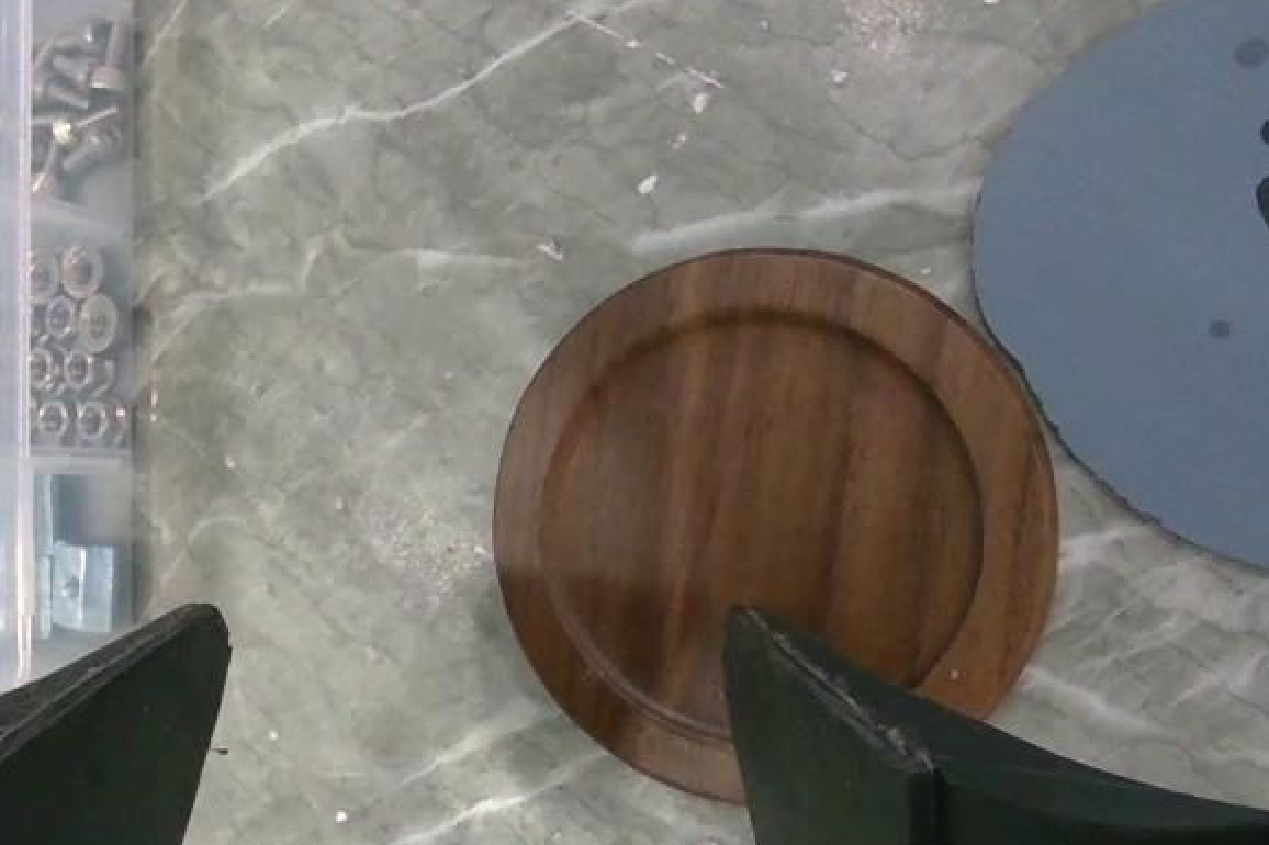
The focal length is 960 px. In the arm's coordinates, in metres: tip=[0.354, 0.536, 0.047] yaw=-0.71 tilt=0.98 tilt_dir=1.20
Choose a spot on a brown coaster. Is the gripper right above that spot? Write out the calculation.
Brown coaster: at (780, 448)
Spot straight below the gripper: (537, 613)
Error right in the image ≈ 0.043 m
Error up in the image ≈ 0.028 m
Image right, in the arm's axes = (cos(yaw), sin(yaw)) = (cos(-0.71), sin(-0.71)) = (0.758, -0.652)
Image up, in the arm's axes = (-sin(yaw), cos(yaw)) = (0.652, 0.758)
Move = error right * image right + error up * image up = 0.043 * (0.758, -0.652) + 0.028 * (0.652, 0.758) = (0.051, -0.007) m
Goal = tip + move = (0.354, 0.536) + (0.051, -0.007) = (0.405, 0.529) m
Distance to move = sqrt(0.051^2 + (-0.007)^2) = 0.051 m
Lined up (within 0.02 m)? 0.051 >= 0.02, so no
